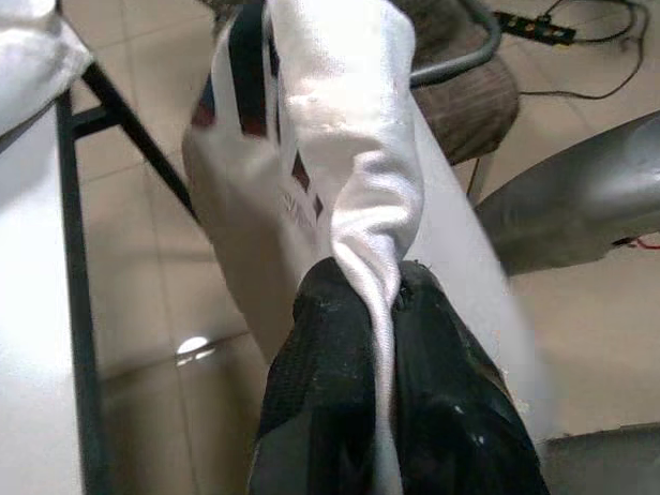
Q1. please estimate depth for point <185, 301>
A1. 0.953 meters

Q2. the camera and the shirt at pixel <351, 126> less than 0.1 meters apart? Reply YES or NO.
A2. YES

